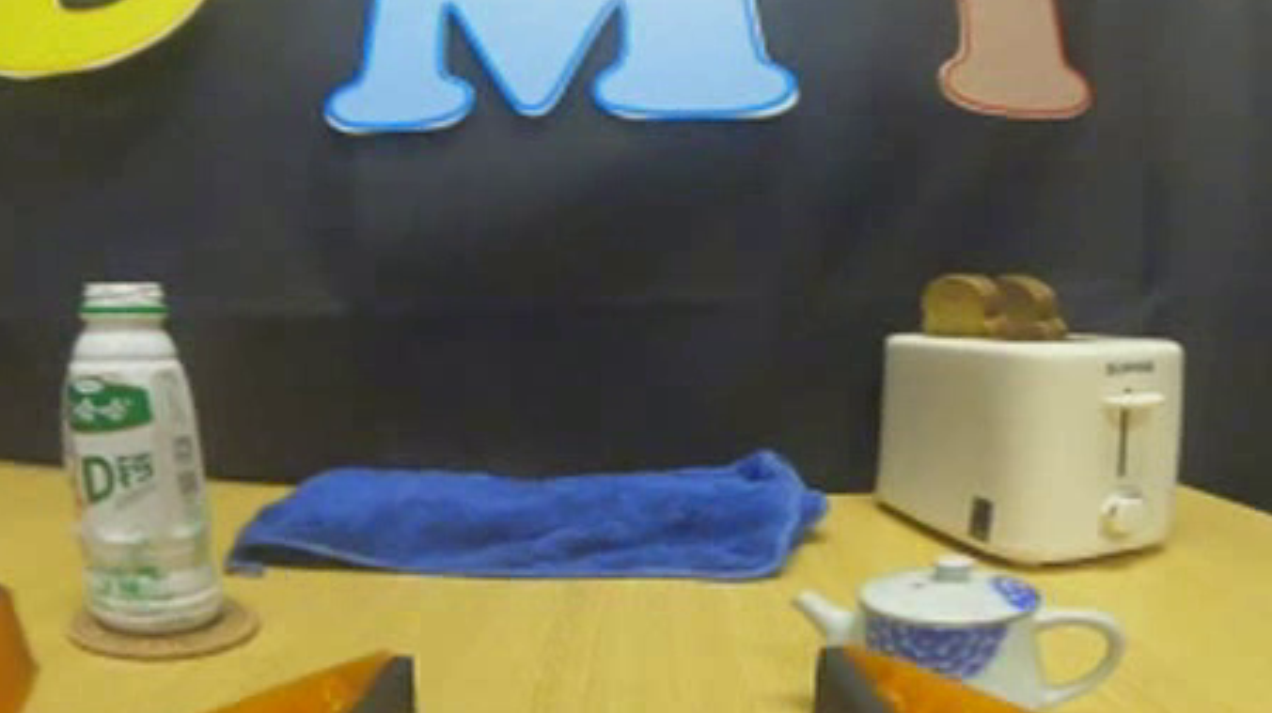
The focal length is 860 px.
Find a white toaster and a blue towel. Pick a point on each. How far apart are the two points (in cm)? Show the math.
White toaster: at (1025, 421), depth ≈ 45.5 cm
Blue towel: at (712, 519), depth ≈ 53.0 cm
Gap in the image plane ≈ 19.6 cm
Depth gap = 53.0 - 45.5 = 7.5 cm
Total distance = √(gap in the image plane² + depth gap²) = √(19.6² + 7.5²) = 21.0 cm
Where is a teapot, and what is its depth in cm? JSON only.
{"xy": [951, 618], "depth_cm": 24.4}
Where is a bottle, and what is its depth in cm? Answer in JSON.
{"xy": [136, 441], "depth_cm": 32.2}
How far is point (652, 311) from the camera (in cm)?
64.3
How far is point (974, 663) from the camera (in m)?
0.241
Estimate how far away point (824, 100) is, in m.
0.619
